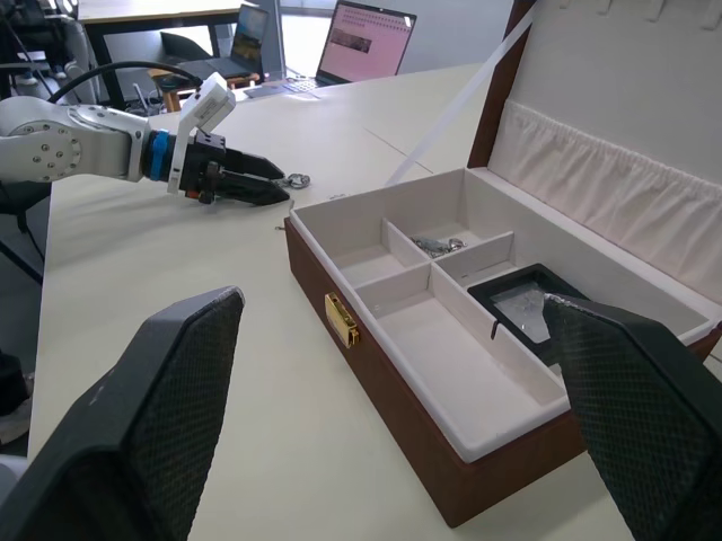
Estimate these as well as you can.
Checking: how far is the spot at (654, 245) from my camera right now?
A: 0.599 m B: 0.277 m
B
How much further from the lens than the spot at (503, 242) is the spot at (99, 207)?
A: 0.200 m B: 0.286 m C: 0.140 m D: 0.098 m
D
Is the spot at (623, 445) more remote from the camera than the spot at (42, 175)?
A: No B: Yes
A
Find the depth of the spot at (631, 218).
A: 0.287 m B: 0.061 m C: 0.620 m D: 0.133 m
A
